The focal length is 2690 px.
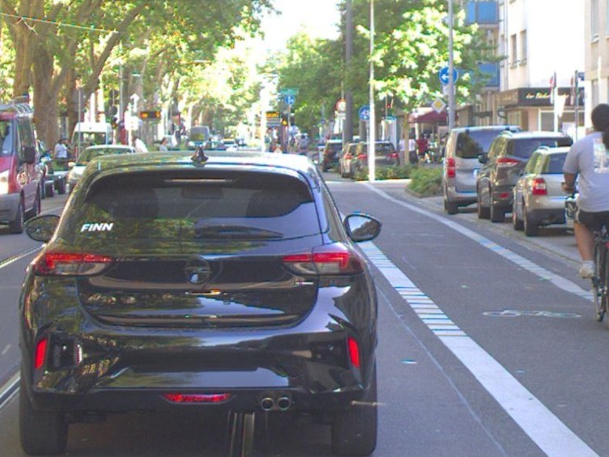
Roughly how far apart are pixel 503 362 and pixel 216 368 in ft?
22.4

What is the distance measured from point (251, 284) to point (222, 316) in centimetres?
20

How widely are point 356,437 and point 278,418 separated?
1.39 ft

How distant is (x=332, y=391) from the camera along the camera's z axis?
12.0 metres

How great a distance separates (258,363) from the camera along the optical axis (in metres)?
11.9

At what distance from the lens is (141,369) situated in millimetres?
11952

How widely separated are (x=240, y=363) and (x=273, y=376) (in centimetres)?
16

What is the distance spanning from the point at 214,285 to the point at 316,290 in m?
0.46

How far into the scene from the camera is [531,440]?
1395cm

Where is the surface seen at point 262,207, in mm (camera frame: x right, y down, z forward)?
(-190, -97, 12370)

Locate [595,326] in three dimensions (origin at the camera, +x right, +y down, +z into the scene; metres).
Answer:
(2.42, 0.81, 22.39)

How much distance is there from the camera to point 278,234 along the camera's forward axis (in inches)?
477

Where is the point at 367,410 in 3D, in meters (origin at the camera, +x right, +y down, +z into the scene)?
(0.28, 0.81, 12.06)

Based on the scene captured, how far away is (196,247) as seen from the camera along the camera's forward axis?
1209cm

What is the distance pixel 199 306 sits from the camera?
38.4 ft

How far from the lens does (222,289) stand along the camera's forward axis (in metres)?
11.9

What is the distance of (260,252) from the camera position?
1200 centimetres
